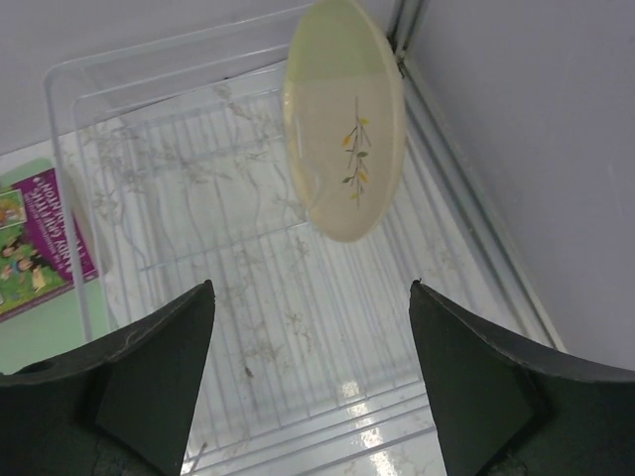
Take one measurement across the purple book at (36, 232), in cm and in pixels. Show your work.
True span ≈ 14.1 cm
Edges: (36, 175), (36, 304)
Span in pixels = 304 - 175 = 129 px
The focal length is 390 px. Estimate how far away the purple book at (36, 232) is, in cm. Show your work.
Distance = focal length * true span / span in pixels = 390 * 14.1 / 129 = 42.6 cm
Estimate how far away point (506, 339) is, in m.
0.089
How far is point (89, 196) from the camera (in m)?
0.436
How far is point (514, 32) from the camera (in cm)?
35.6
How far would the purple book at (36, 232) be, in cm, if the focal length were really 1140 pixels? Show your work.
Distance = focal length * true span / span in pixels = 1140 * 14.1 / 129 = 124.6 cm
